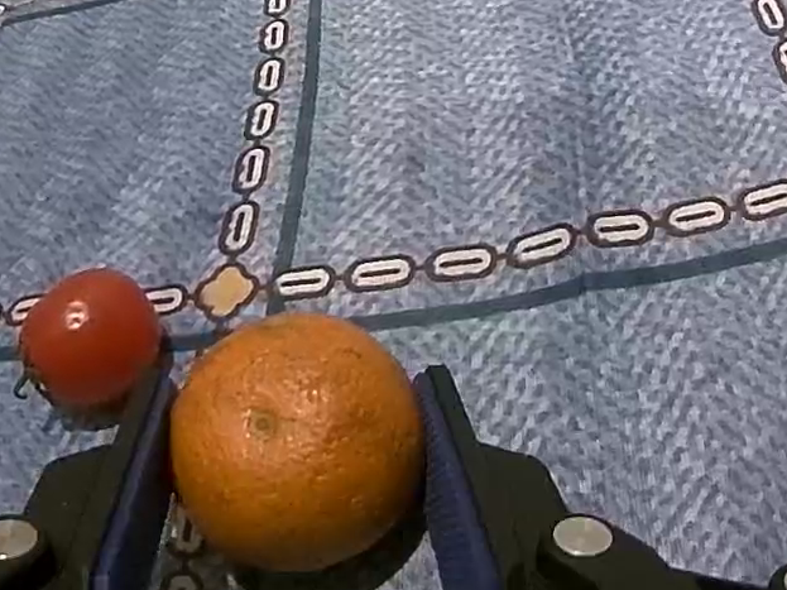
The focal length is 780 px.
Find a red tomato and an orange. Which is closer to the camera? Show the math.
Red tomato: pixel (95, 330), depth ≈ 13.7 cm
Orange: pixel (291, 421), depth ≈ 10.1 cm
Comparison: 10.1 < 13.7
Closer: orange
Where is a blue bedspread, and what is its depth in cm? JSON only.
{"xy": [663, 51], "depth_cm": 16.3}
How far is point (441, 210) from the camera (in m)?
0.156
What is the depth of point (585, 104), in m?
0.158
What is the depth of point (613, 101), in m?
0.158
